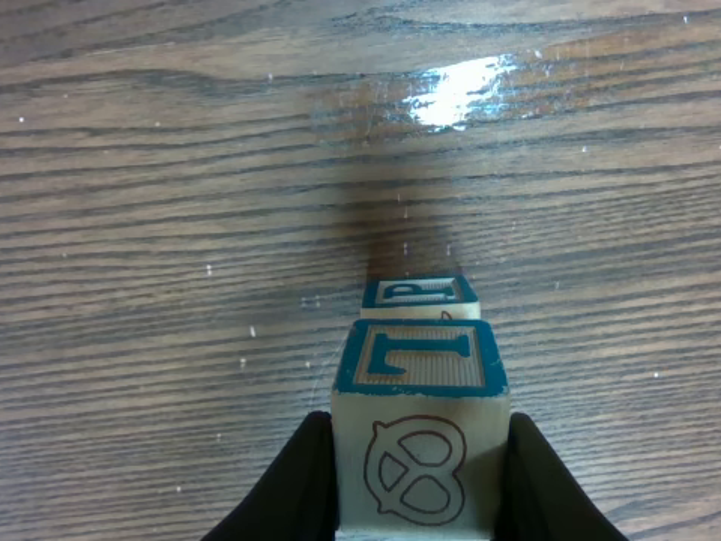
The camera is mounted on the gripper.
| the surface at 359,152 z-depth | 6 inches |
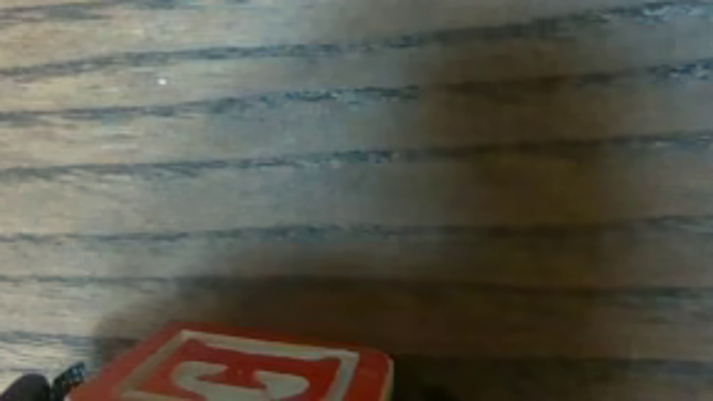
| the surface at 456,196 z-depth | 4 inches |
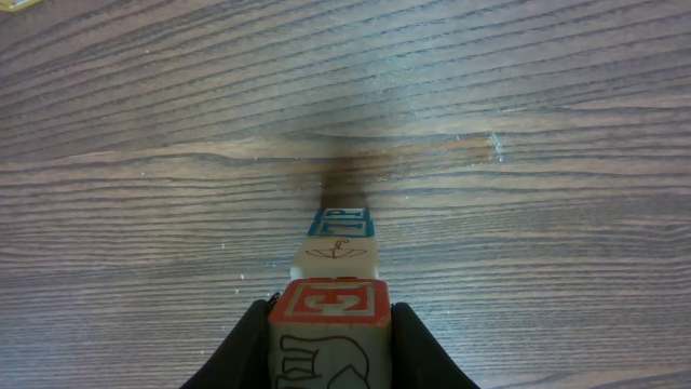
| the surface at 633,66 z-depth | 7 inches |
